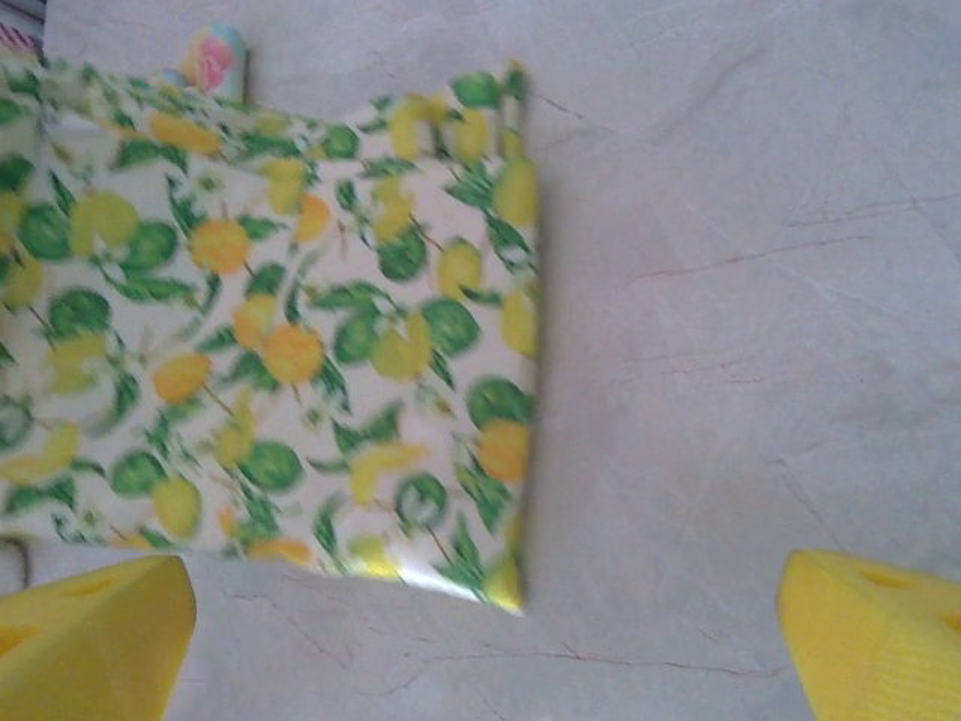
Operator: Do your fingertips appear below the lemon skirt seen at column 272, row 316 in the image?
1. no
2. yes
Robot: 2. yes
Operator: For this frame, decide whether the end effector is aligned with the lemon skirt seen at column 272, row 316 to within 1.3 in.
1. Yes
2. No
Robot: 2. No
